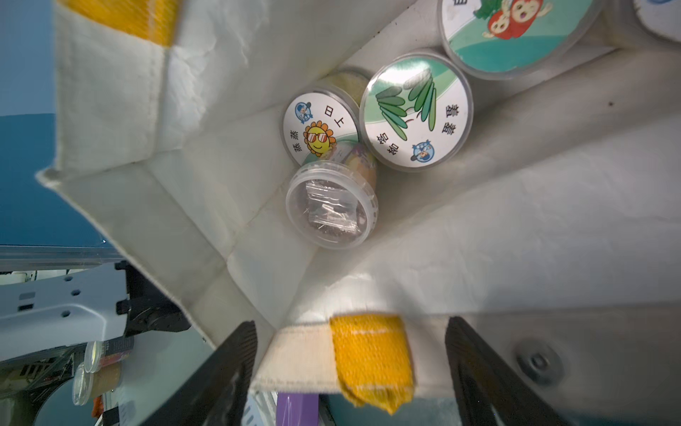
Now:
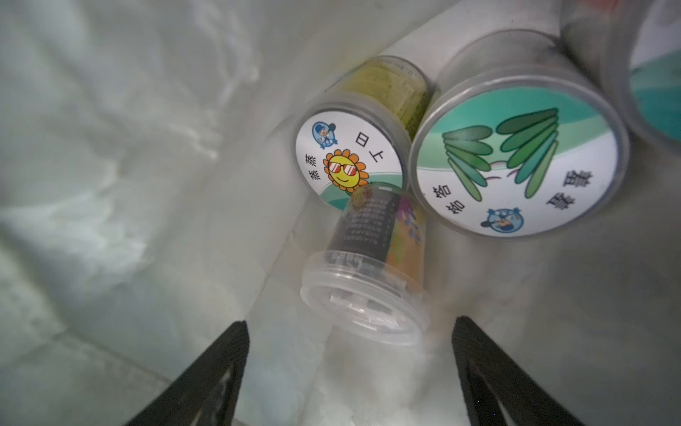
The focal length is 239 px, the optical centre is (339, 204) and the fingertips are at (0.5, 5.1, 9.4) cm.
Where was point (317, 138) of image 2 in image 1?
[299, 116]
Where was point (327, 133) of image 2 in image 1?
[306, 110]
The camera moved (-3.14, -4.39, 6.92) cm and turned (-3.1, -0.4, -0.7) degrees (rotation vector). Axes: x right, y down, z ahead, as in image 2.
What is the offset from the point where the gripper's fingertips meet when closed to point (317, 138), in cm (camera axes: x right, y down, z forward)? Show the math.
Match in image 1: (299, 116)
Lens distortion: small, but non-square pixels can throw off triangulation
Depth ≈ 14.9 cm
Right of the camera ≈ -1.4 cm
Down from the camera ≈ -3.8 cm
Offset = (right, down, depth) − fingertips = (-1.4, -3.8, 14.9) − (0.5, 5.1, 9.4) = (-1.9, -8.9, 5.5) cm
Is that point where the fingertips would close? no
